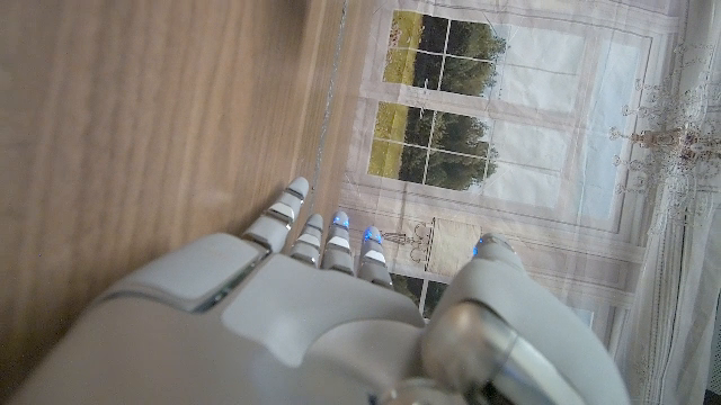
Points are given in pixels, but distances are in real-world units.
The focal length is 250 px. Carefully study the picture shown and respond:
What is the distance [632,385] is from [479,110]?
2.086 ft

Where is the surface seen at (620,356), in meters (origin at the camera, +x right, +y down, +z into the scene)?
(0.548, 0.288, 0.539)

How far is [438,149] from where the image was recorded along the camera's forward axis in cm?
54.9

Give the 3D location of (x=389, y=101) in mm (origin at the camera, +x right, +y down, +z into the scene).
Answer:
(52, -223, 552)

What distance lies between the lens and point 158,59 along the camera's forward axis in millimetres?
76

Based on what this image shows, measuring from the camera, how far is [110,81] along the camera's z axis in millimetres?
65

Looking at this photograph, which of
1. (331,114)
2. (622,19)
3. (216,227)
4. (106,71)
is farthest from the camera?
(622,19)

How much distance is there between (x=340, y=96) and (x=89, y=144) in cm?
32.7

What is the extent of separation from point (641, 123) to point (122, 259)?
83.3 cm

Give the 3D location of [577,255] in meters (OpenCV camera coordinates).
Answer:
(0.461, 0.090, 0.544)

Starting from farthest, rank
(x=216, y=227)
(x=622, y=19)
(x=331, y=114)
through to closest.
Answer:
1. (x=622, y=19)
2. (x=331, y=114)
3. (x=216, y=227)

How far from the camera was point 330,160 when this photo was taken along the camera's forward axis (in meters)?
0.371

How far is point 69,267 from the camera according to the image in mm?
63

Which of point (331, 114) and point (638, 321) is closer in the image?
point (331, 114)

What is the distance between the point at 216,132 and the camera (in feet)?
0.358

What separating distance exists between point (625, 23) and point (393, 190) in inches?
23.23

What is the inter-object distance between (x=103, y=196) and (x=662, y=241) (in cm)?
84.1

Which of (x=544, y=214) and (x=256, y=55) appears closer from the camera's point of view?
(x=256, y=55)

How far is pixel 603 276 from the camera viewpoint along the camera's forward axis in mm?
543

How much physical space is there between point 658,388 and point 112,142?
906 millimetres

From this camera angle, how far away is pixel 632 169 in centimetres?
53.9

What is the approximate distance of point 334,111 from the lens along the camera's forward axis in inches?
13.17

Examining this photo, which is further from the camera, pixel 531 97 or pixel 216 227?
pixel 531 97
